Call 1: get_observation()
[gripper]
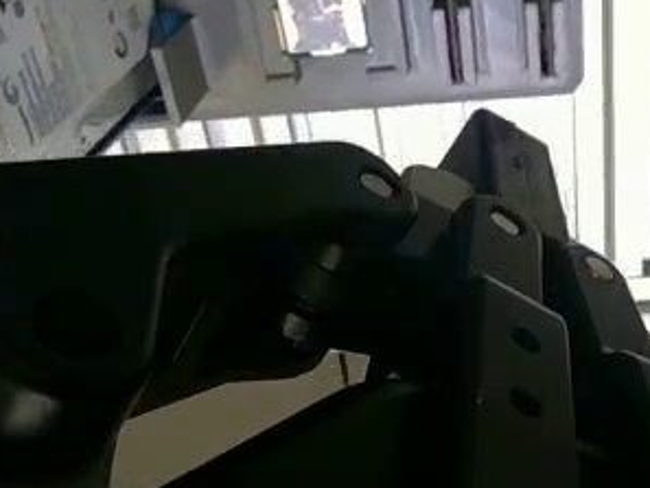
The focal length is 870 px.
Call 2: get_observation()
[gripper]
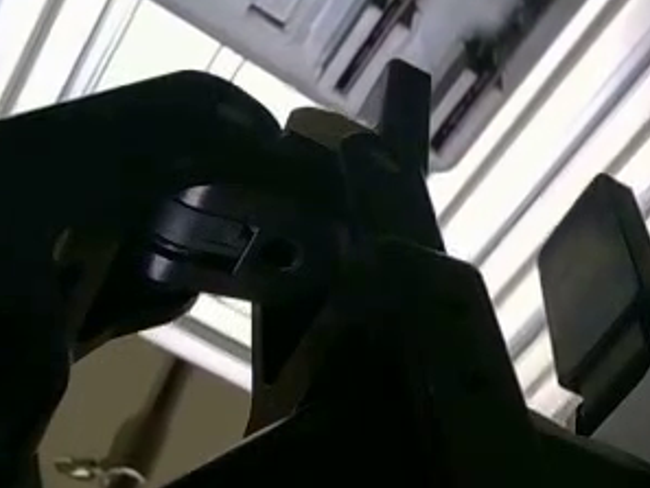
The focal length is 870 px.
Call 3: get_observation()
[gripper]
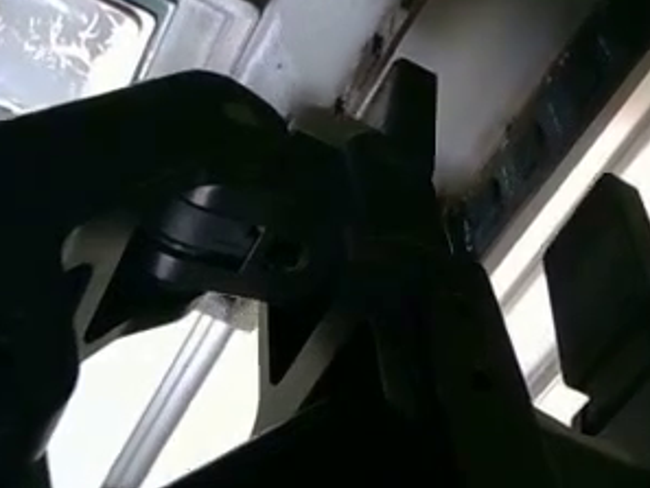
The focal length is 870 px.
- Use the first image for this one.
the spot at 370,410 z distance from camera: 0.084 m.
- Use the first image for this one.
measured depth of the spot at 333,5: 0.338 m.
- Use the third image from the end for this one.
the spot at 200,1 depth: 0.357 m.
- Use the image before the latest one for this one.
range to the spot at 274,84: 0.310 m.
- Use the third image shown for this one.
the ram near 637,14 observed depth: 0.144 m.
